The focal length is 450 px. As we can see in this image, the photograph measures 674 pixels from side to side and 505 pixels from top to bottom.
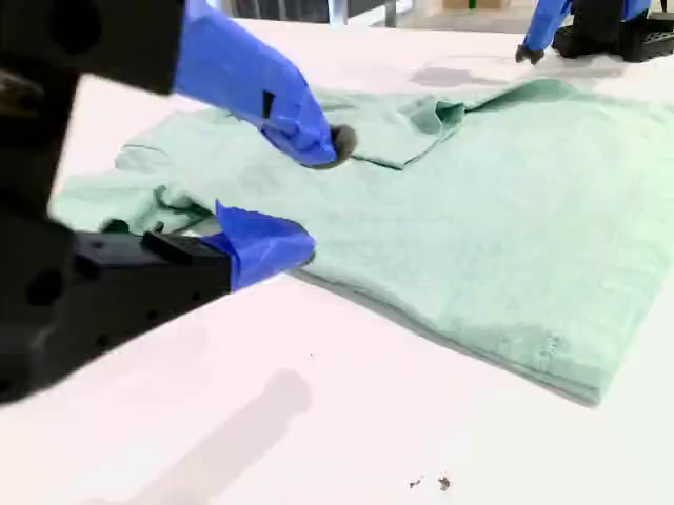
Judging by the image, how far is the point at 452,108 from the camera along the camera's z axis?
35.8 centimetres
